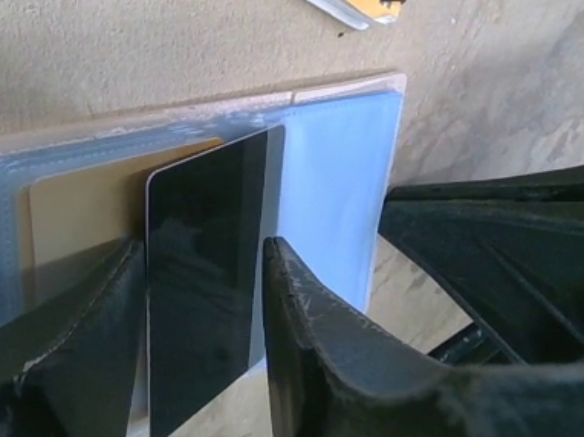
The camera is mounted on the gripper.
Operator: What's the straight-line gap from fingertip to the black card @ (205, 199)?
Robot: 0.017 m
